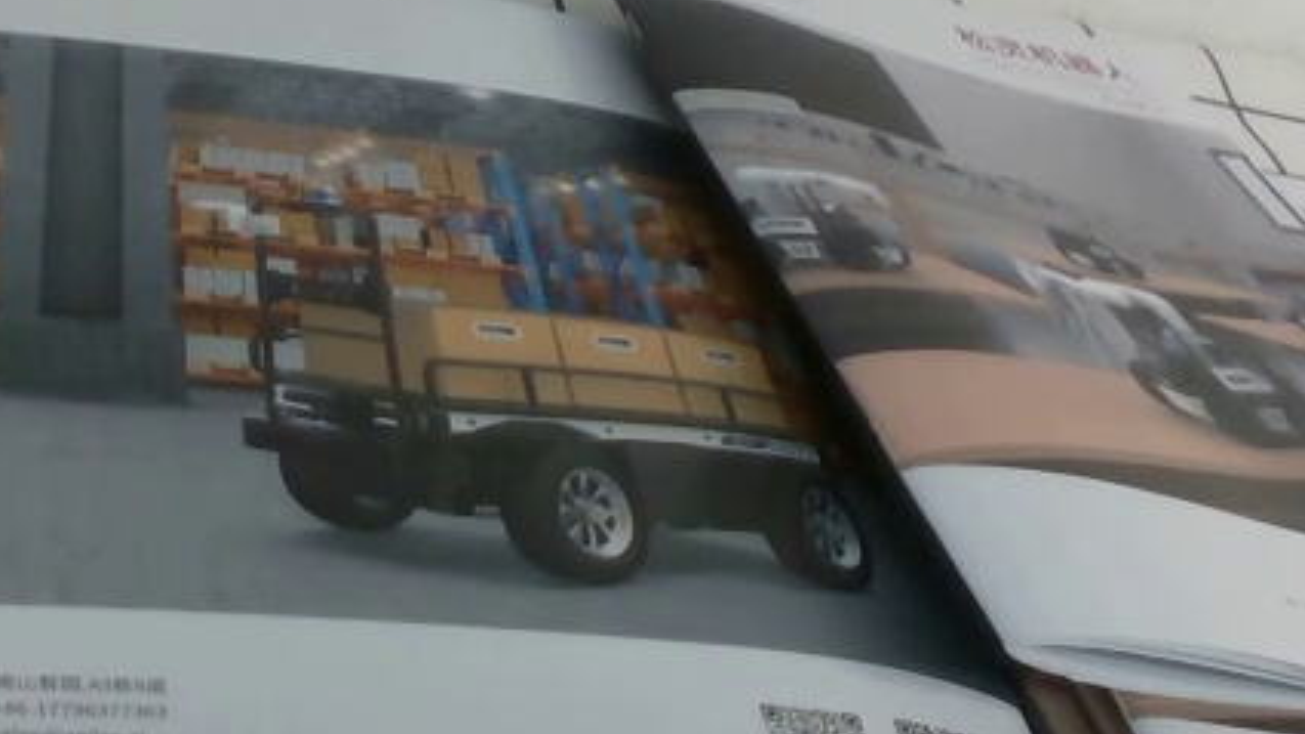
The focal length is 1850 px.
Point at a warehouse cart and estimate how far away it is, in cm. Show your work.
Position in the image: (419, 416)
Endpoints: (254, 351), (837, 485)
Size in the image = √((837 - 254)² + (485 - 351)²) = 598 px
Physical size ≈ 11.7 cm
Distance from the camera = focal length × physical size / size in the image = 1850 × 11.7 / 598 = 36.2 cm
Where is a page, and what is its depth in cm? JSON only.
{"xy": [357, 538], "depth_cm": 32.1}
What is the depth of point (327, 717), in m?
0.291
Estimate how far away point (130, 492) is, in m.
0.319
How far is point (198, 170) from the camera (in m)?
0.399
